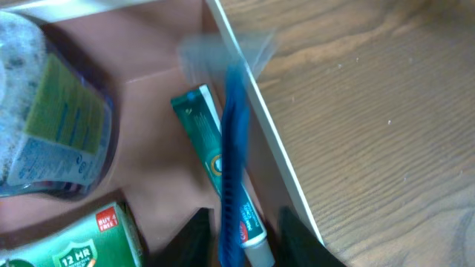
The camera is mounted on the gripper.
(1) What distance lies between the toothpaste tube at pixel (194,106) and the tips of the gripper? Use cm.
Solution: Around 11.7 cm
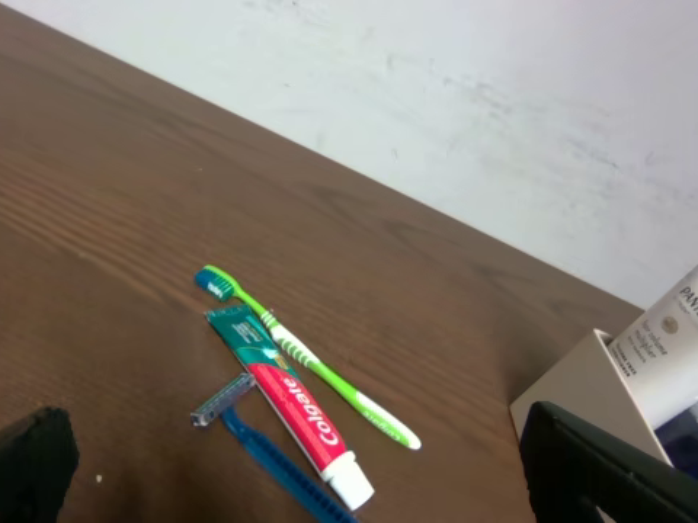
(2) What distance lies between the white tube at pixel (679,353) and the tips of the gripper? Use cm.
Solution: Around 27.1 cm
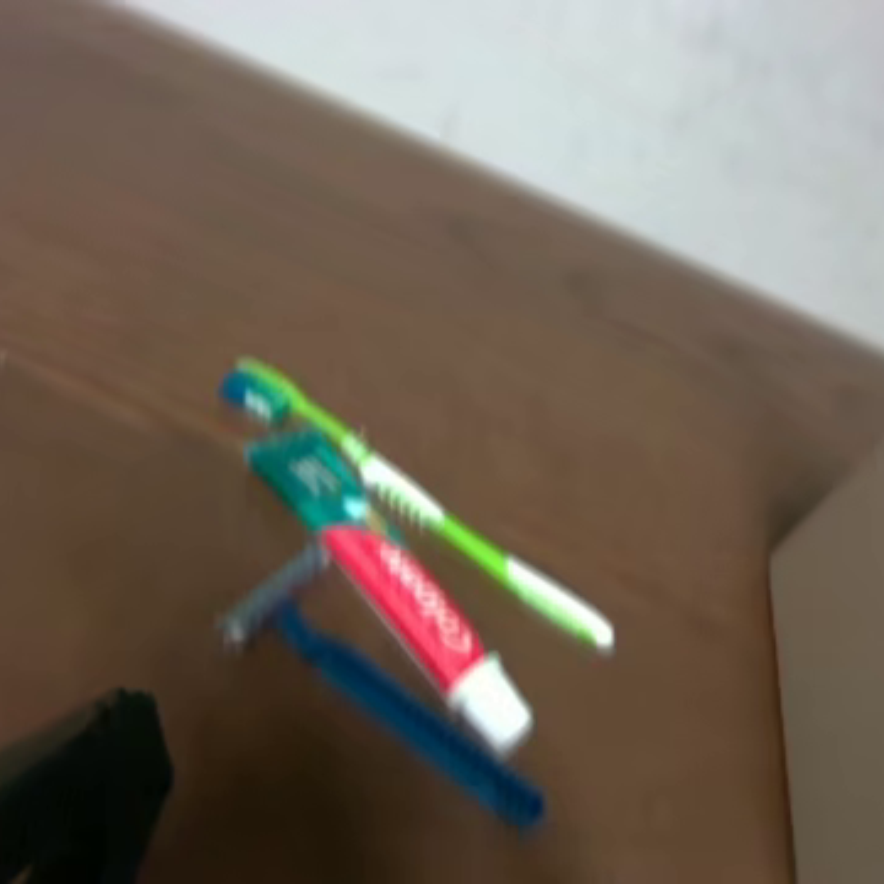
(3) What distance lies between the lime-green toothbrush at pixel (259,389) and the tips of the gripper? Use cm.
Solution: Around 25.9 cm
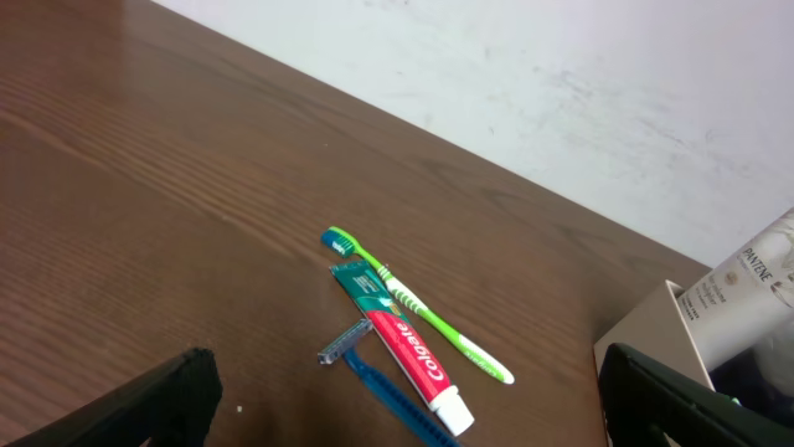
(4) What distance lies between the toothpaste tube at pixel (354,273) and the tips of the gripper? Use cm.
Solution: Around 21.5 cm
